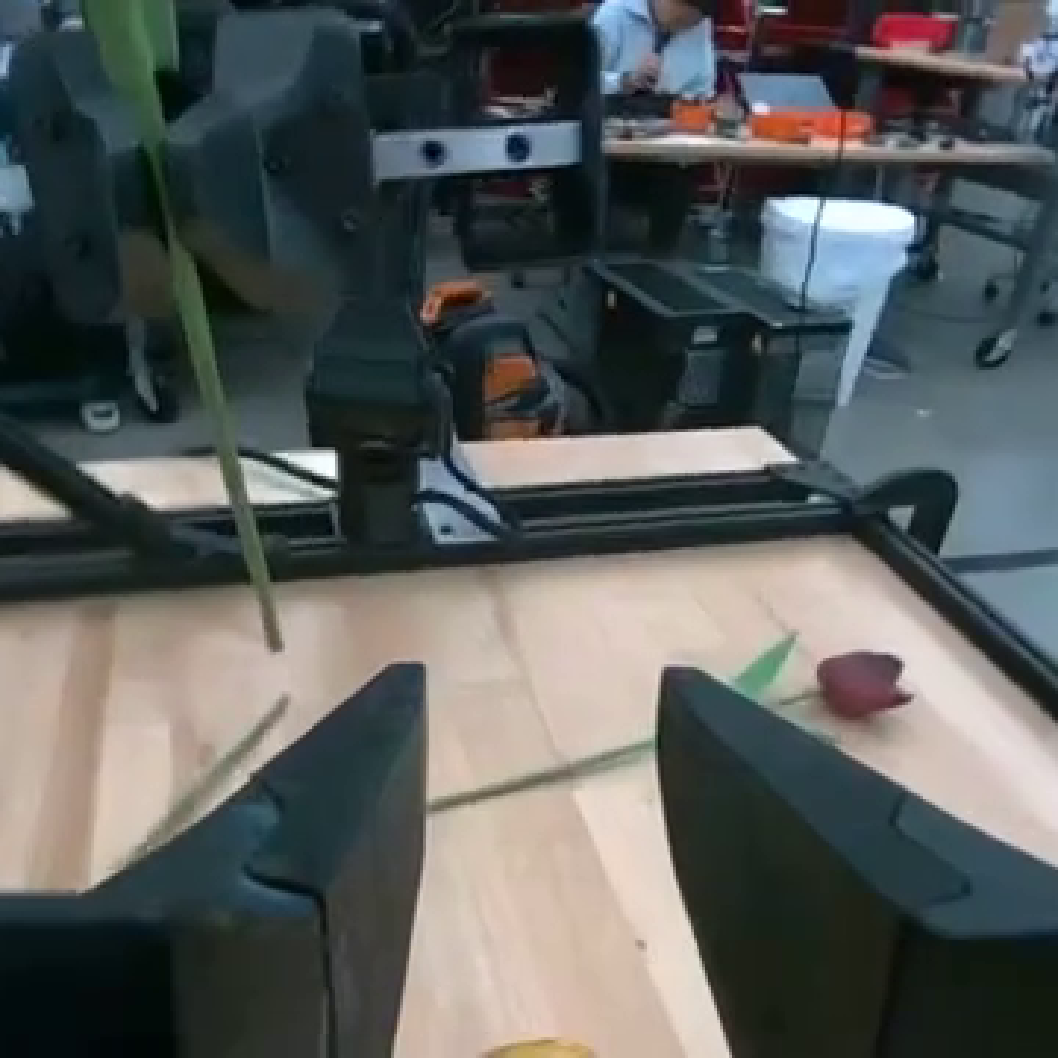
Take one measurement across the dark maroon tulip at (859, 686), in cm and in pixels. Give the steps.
Physical size ≈ 4.4 cm
Endpoints: (818, 686), (900, 686)
Apparent size = 900 - 818 = 82 px
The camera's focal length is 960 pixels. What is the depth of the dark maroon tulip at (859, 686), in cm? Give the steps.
Distance = focal length * physical size / apparent size = 960 * 4.4 / 82 = 51.5 cm
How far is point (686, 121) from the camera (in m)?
3.080
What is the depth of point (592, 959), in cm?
40.6
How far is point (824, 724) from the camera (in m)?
0.541
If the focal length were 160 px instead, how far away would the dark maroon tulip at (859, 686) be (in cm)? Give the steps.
Distance = focal length * physical size / apparent size = 160 * 4.4 / 82 = 8.6 cm
